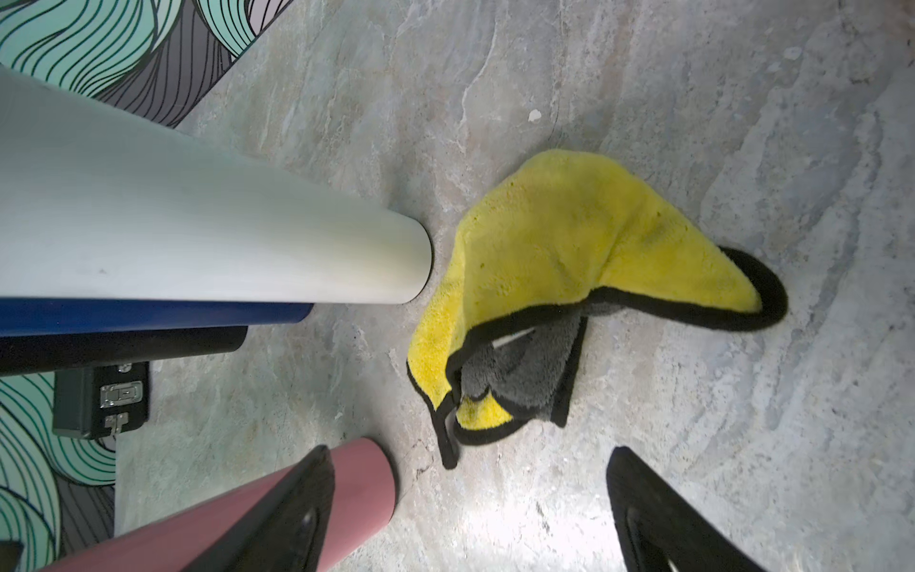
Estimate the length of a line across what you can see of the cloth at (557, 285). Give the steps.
Physical size: about 16.9 cm
Edges: (407, 359), (689, 222)
Size in the image = sqrt((689 - 407)^2 + (359 - 222)^2) = 314 px
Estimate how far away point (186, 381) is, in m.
0.440
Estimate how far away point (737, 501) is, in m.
0.149
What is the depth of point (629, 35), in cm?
18.6
